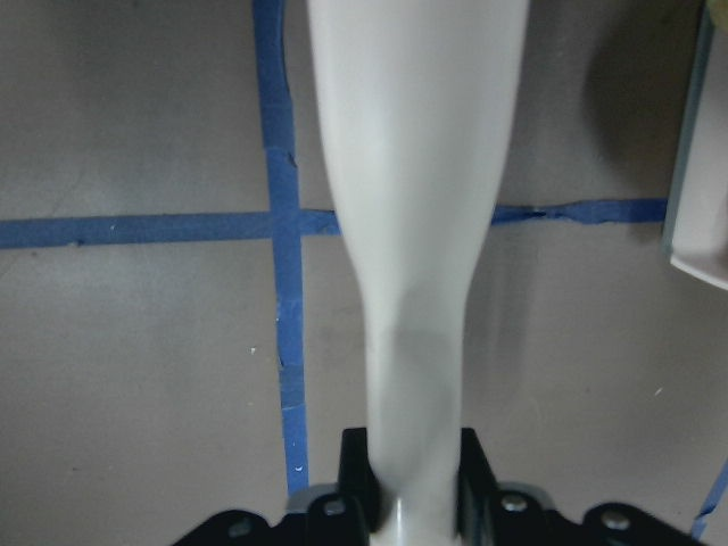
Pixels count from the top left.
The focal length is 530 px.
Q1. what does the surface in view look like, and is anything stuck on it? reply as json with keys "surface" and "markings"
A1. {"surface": "flat, dull grey-brown", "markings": "strips of blue tape"}

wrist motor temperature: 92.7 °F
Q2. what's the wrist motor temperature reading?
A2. the wrist motor is reading 92.7 °F.

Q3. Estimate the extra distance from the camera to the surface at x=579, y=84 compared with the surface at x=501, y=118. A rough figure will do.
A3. around 50 mm

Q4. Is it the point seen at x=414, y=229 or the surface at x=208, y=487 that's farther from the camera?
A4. the surface at x=208, y=487

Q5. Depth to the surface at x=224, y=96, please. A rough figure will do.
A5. around 160 mm

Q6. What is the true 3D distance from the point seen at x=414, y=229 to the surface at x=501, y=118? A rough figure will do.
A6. around 33 mm

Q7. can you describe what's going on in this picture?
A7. a black gripper at the bottom edge has a smooth white object between its jaws, narrow near the grip and wider towards the top. behind it is a grey-brown surface with blue tape lines that cross. part of a pale container or tray-like thing shows at the right edge.

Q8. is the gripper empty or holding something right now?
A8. it's holding something, a smooth white object between its jaws.

